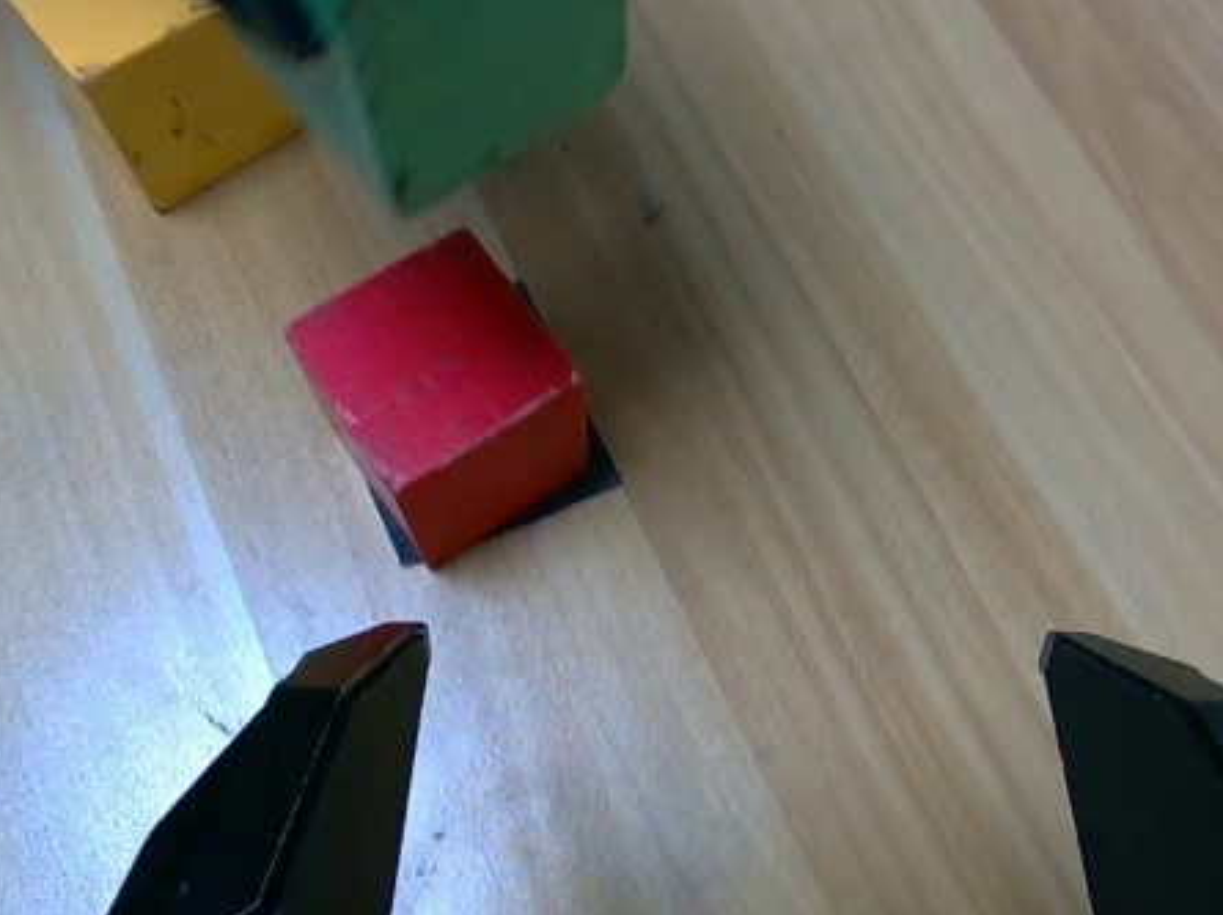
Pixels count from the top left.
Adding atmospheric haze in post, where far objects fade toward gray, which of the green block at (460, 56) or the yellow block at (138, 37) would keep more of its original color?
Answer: the green block
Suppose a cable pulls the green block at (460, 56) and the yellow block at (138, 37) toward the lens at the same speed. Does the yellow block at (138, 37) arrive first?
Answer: no
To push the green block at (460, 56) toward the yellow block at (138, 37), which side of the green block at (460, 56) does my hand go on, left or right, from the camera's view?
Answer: right
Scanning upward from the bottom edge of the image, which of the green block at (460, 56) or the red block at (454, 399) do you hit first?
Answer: the red block
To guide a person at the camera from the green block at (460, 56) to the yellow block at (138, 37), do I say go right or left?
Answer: left
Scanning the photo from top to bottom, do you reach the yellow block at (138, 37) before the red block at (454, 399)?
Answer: yes
